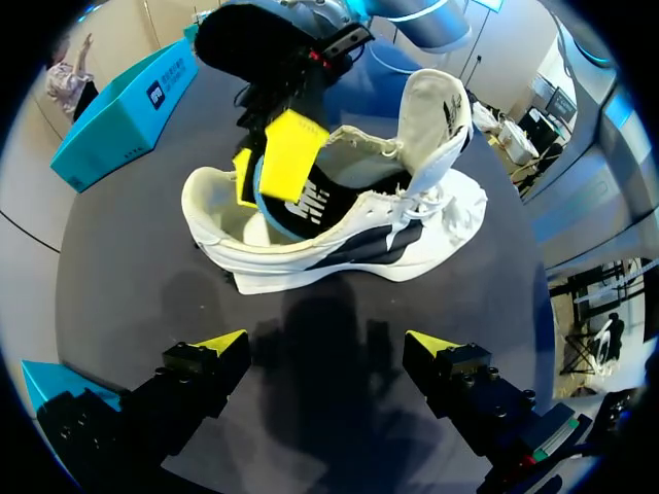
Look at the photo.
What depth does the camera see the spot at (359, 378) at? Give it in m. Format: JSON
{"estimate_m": 0.180}

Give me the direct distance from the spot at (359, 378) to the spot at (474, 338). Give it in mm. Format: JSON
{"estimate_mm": 138}

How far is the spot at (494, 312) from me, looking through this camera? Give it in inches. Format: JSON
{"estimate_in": 7.9}

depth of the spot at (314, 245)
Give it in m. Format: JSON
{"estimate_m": 0.127}

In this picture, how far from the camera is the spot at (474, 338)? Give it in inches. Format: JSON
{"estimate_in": 7.6}

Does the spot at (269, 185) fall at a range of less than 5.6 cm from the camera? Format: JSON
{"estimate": false}

